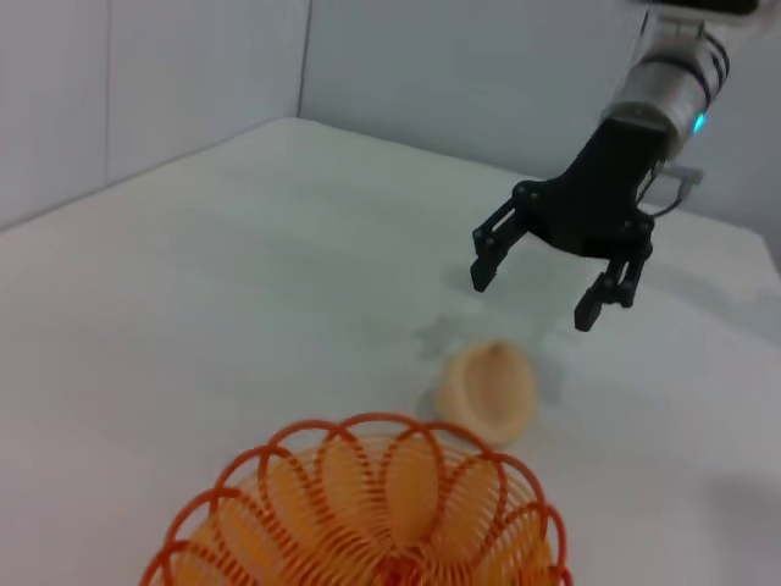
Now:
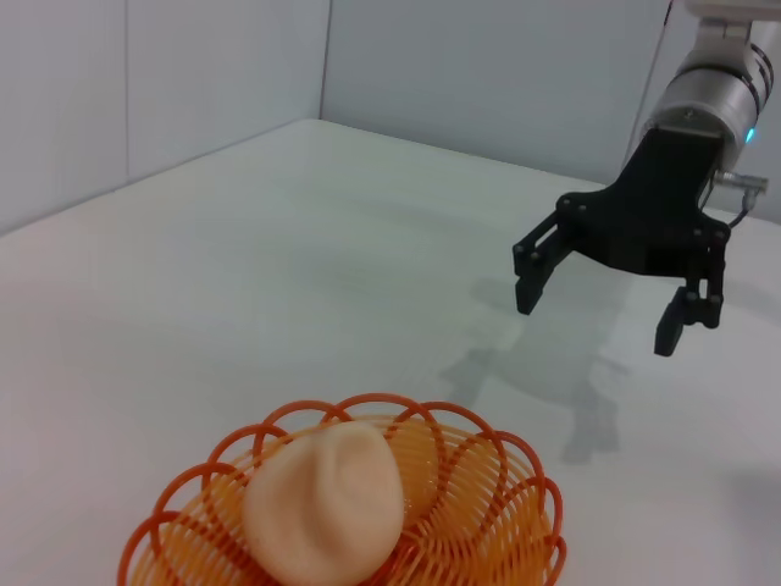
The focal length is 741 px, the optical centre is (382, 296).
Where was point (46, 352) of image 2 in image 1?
[36, 365]
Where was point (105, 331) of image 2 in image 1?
[94, 343]
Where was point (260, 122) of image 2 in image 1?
[239, 121]
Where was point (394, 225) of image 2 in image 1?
[378, 229]
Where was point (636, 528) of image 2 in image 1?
[625, 540]
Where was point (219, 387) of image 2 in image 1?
[212, 401]
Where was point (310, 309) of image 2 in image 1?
[299, 318]
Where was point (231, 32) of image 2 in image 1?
[212, 31]
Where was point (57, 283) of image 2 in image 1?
[42, 292]
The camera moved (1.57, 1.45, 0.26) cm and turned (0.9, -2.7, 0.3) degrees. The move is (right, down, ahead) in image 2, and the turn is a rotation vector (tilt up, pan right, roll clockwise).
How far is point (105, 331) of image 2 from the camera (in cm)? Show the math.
In image 1: (94, 343)
Lens distortion: small
Corrected for the turn = (94, 343) rotated by (-0.9, 2.7, -0.3) degrees = (133, 355)
Parallax in x = 133 - 105 = 28 px
Pixels from centre = 133 - 382 = -249 px
Depth = (focal length * move right - pixels from centre * move ahead) / parallax = (741 * 1.57 - (-249) * 0.26) / 28 = (1163.37 - (-64.74)) / 28 = 1228.11 / 28 = 43.9 cm
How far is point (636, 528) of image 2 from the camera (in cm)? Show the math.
In image 1: (625, 540)
Lens distortion: small
Corrected for the turn = (625, 540) rotated by (-0.9, 2.7, -0.3) degrees = (667, 556)
Parallax in x = 667 - 636 = 31 px
Pixels from centre = 667 - 382 = 285 px
Depth = (focal length * move right - pixels from centre * move ahead) / parallax = (741 * 1.57 - 285 * 0.26) / 31 = (1163.37 - 74.1) / 31 = 1089.27 / 31 = 35.1 cm
